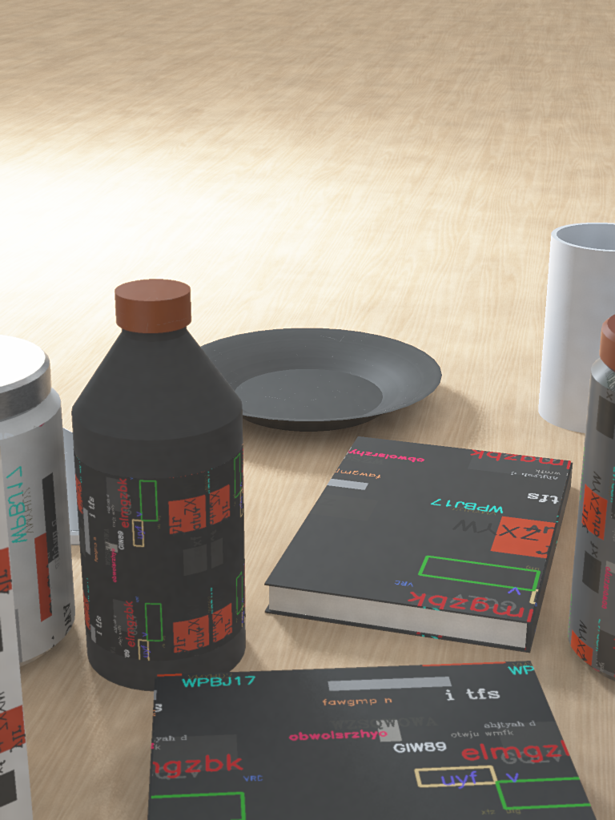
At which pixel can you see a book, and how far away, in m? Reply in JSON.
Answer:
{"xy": [428, 544], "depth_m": 0.653}

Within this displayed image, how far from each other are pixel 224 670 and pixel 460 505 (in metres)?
0.174

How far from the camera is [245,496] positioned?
737 millimetres

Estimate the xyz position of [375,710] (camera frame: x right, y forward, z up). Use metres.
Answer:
(0.025, 0.500, -0.111)

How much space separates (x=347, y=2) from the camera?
10.863ft

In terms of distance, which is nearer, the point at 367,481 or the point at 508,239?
the point at 367,481

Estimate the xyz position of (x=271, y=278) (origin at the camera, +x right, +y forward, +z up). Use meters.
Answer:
(-0.029, 1.120, 0.109)

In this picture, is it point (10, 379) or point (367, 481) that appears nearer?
point (10, 379)

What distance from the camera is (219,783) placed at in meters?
0.460

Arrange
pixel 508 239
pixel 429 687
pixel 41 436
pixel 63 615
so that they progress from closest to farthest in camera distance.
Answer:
pixel 429 687 < pixel 41 436 < pixel 63 615 < pixel 508 239

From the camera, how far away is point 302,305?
105.2 centimetres

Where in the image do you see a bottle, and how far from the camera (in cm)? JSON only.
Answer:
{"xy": [159, 498], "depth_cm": 53.0}

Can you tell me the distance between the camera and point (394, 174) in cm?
149.1

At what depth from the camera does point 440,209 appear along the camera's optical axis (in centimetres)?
134.5

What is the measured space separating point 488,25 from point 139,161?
1518mm

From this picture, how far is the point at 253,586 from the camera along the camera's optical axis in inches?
25.39

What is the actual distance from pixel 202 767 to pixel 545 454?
1.243ft

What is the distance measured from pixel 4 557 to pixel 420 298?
67.7cm

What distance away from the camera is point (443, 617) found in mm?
600
